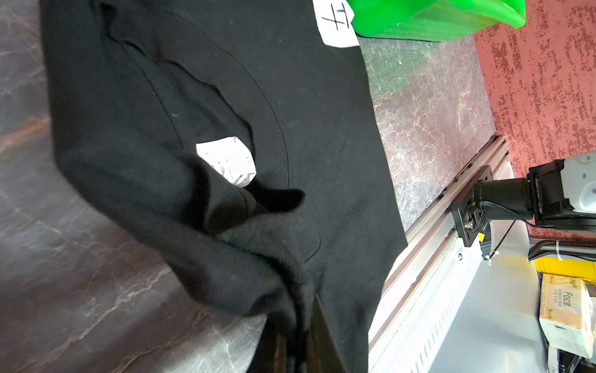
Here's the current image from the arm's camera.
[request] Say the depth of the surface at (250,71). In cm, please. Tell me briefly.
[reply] Depth: 13.8 cm.
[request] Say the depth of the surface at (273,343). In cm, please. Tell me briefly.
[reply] Depth: 6.6 cm.
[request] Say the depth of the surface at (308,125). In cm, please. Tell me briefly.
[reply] Depth: 16.3 cm.
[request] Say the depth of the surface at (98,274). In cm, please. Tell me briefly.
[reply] Depth: 9.9 cm.
